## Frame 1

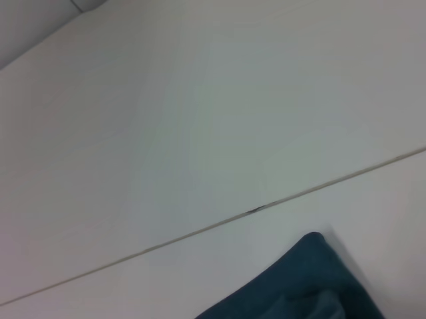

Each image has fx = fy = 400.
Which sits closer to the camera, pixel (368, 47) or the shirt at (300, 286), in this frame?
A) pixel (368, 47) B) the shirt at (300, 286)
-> B
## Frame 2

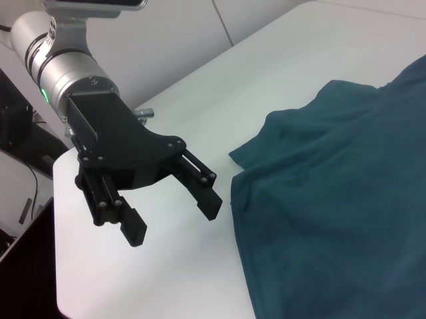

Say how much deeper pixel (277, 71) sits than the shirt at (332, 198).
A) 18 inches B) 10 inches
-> B
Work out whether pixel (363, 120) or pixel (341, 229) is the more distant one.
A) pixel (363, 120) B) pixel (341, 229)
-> A
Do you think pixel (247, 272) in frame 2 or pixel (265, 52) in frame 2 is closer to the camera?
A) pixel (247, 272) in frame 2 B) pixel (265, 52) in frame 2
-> A
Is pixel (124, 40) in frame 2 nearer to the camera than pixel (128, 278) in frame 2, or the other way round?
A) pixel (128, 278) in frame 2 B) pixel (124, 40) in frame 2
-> A
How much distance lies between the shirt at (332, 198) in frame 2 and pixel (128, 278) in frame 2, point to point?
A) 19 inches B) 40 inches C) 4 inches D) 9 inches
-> D
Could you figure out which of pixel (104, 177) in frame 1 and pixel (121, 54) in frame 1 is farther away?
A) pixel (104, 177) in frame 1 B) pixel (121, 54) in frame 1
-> B
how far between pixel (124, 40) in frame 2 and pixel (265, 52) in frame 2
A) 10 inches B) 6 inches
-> A
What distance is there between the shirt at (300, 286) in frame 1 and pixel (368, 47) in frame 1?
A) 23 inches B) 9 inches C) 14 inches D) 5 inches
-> B
